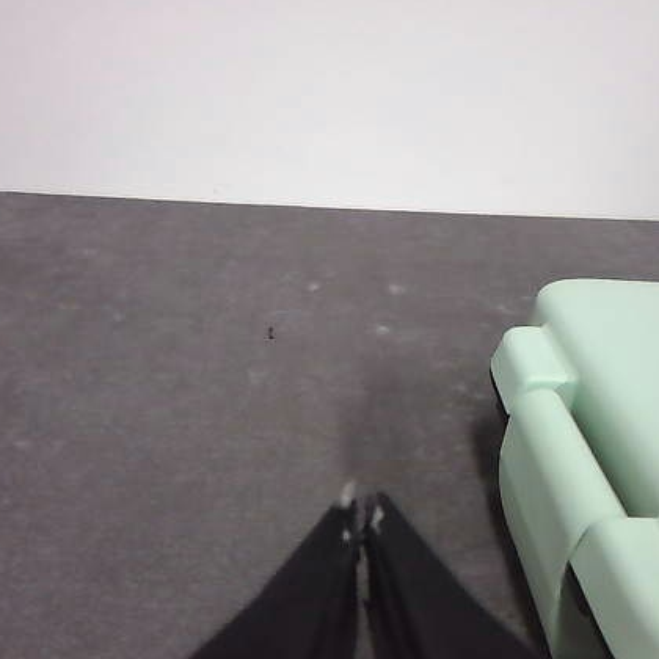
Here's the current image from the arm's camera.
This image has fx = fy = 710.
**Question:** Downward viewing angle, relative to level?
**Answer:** about 27°

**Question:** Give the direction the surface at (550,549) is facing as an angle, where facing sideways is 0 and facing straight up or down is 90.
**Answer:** about 0°

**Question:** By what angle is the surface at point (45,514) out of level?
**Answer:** about 0°

